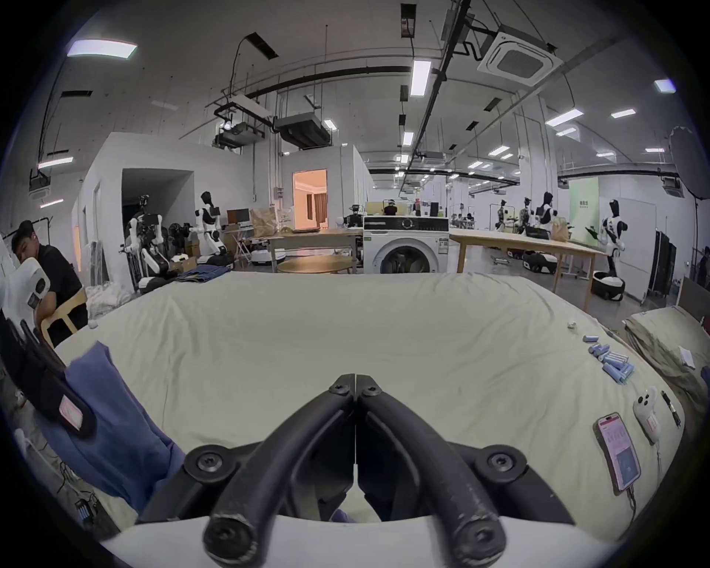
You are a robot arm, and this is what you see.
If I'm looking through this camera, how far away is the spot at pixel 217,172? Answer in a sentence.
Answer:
The camera sees the spot at pixel 217,172 at a depth of 4.26 m.
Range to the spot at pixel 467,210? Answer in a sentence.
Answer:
The spot at pixel 467,210 has a depth from the camera of 6.79 m.
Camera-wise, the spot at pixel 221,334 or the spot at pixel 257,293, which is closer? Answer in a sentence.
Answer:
For the spot at pixel 221,334 versus the spot at pixel 257,293, closer to the camera is the spot at pixel 221,334.
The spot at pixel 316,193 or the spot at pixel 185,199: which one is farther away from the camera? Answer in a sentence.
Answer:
Given the spot at pixel 316,193 and the spot at pixel 185,199, the farther one from the lens is the spot at pixel 316,193.
